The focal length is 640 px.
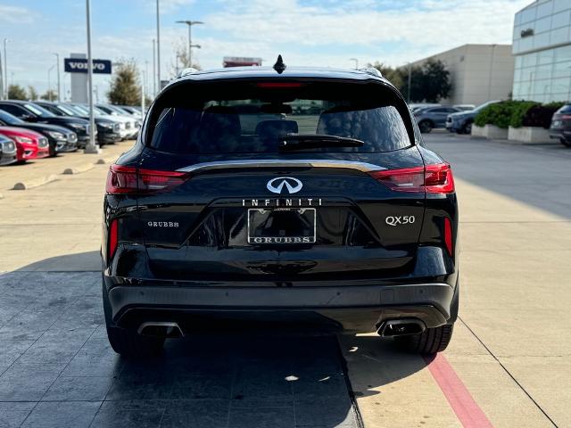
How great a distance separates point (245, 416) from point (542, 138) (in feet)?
87.0

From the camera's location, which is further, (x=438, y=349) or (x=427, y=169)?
(x=438, y=349)

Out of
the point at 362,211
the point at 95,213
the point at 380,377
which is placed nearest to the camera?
the point at 362,211

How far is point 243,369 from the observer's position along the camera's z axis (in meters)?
4.04

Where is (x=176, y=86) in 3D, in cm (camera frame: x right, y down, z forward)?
(-62, -73, 365)

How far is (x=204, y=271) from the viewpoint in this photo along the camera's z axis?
3.23 meters

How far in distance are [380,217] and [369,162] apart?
29 cm

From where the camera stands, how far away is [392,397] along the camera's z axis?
12.0ft

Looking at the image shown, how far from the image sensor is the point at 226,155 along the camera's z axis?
3.31 meters

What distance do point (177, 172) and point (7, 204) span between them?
847 cm

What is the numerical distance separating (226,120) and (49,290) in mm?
3042

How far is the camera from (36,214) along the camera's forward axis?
32.0 feet

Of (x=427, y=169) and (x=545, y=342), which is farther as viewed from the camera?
(x=545, y=342)

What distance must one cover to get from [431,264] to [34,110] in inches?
875

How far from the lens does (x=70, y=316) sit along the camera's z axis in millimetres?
5000

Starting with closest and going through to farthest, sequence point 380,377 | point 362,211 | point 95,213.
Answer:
point 362,211 → point 380,377 → point 95,213

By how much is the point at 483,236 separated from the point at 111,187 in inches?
227

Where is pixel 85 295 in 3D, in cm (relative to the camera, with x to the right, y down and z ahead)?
(-173, 71, 554)

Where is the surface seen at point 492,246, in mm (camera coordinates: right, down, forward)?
(2424, 382, 7523)

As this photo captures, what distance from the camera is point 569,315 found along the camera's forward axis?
16.7ft

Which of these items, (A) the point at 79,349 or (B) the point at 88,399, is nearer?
(B) the point at 88,399

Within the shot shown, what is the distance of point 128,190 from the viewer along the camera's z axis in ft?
11.0

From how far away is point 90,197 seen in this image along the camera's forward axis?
1153cm
